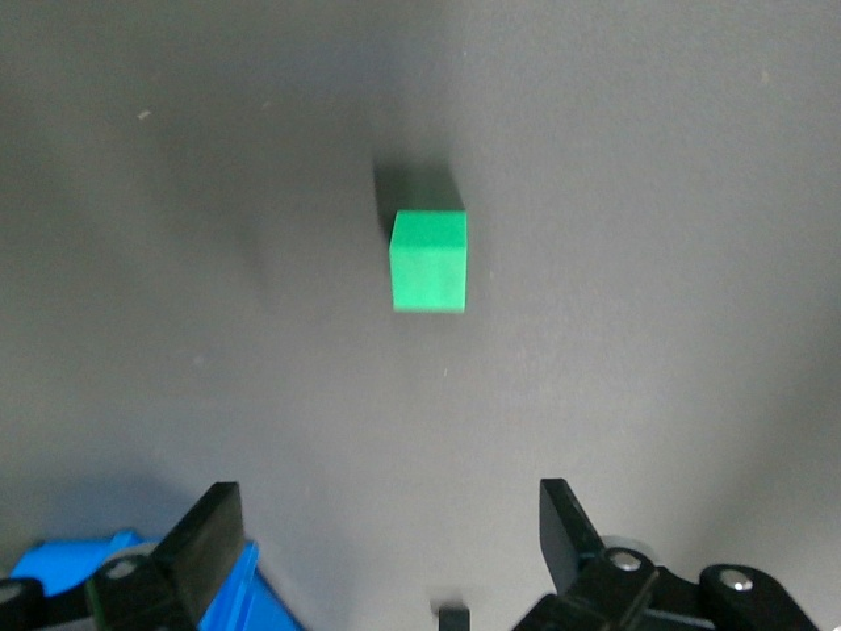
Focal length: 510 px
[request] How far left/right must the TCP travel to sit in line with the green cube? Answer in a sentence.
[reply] The left/right gap between the gripper fingers and the green cube measures 12 mm right.
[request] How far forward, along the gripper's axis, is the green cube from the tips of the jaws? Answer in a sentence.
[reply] Depth-wise, along the approach, the green cube lies in front of the fingers by 76 mm.
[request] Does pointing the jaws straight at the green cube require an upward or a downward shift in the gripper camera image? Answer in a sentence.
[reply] In the wrist camera image, pointing straight at the green cube requires the gripper to move up.
